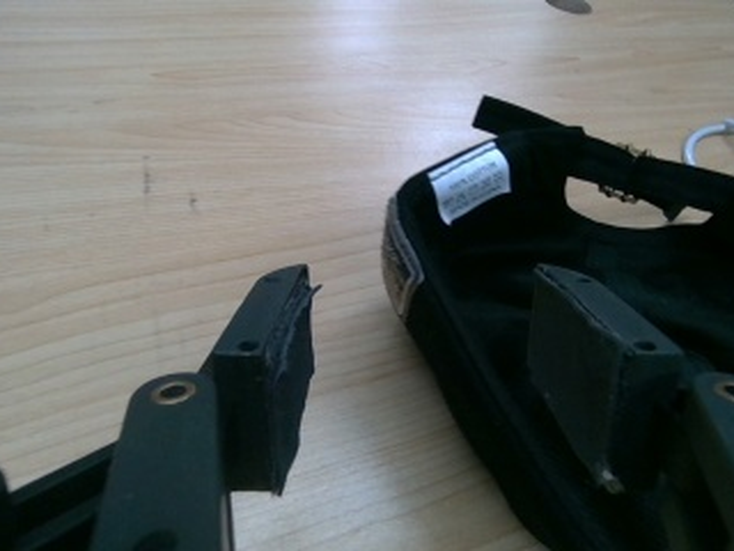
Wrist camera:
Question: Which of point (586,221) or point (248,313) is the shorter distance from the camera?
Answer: point (248,313)

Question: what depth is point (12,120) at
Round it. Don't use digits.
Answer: twenty-six centimetres

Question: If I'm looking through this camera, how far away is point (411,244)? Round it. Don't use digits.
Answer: fourteen centimetres

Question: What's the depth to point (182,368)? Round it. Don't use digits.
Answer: nineteen centimetres

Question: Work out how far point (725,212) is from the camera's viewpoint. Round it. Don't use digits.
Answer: twenty-one centimetres

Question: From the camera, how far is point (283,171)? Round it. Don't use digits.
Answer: twenty-seven centimetres

